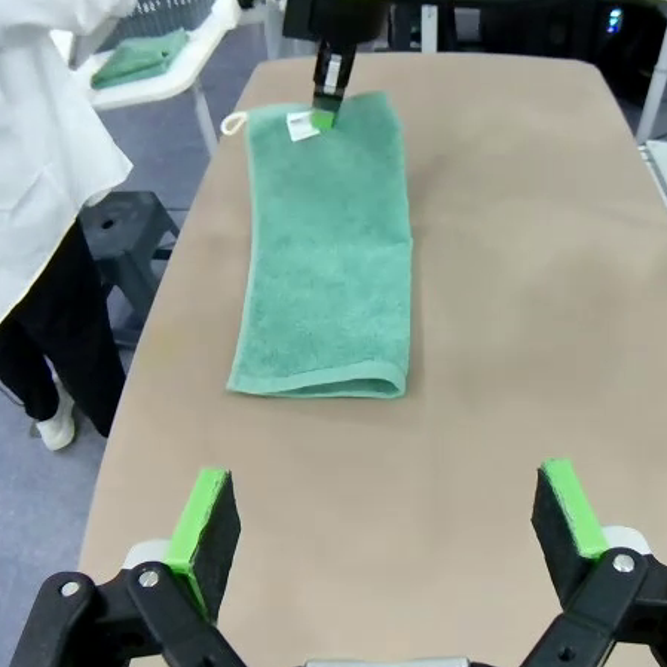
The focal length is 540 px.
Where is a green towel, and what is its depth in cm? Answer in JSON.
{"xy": [324, 324], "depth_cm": 52.2}
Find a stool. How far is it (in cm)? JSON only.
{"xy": [127, 225], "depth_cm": 134.0}
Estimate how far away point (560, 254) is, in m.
0.566
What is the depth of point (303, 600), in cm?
37.5
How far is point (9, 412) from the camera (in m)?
1.492
